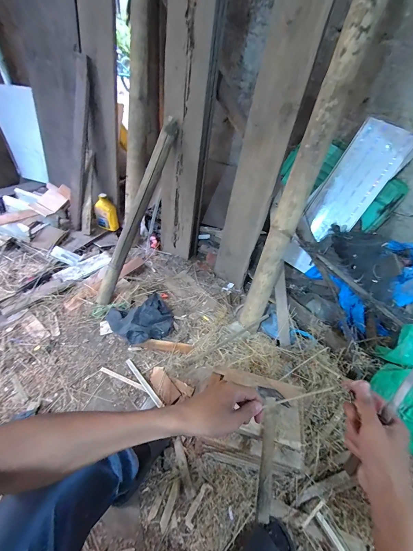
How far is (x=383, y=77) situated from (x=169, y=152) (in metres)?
0.894

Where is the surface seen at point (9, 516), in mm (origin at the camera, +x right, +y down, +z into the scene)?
(-229, 280, 286)

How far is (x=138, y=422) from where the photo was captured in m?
0.295

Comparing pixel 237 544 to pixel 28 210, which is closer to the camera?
pixel 237 544

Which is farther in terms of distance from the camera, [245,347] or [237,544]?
[245,347]

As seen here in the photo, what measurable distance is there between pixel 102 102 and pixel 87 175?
343mm

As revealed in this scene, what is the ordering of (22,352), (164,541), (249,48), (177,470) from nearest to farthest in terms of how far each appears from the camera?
(164,541)
(177,470)
(22,352)
(249,48)

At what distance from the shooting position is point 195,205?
1.195 m

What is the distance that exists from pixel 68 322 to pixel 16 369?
216 mm

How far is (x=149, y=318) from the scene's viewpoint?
98.4cm

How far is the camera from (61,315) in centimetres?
101.5

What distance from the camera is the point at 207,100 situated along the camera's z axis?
0.954 meters

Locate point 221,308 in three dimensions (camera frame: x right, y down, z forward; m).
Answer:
(0.066, 0.150, 1.108)

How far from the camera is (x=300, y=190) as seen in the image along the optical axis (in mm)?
773

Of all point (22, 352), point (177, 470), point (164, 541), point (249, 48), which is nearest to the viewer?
point (164, 541)

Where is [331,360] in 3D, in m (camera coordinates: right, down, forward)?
(0.427, 0.290, 0.841)

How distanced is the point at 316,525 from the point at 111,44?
1733 millimetres

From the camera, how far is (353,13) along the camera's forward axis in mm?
623

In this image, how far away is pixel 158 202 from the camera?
4.469 ft

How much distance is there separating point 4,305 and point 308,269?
133.1 cm

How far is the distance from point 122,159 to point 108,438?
1.364 meters

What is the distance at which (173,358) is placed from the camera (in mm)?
895

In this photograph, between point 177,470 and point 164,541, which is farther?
point 177,470
